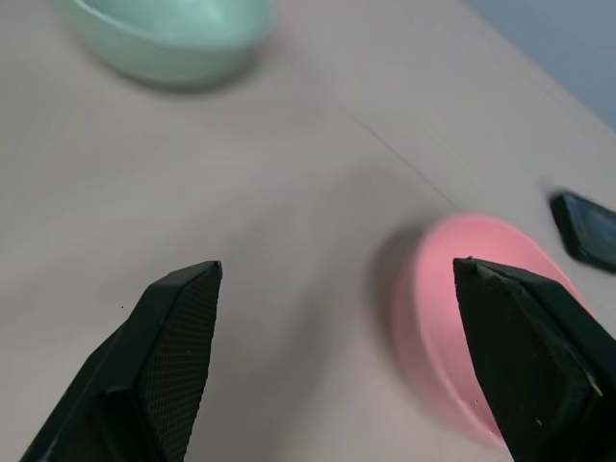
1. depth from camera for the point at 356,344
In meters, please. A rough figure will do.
0.22
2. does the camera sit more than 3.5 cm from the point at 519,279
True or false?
true
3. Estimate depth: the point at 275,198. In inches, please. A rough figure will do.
10
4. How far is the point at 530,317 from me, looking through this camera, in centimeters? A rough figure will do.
7
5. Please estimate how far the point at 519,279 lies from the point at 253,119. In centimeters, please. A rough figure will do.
23
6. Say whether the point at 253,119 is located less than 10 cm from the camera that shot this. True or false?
false
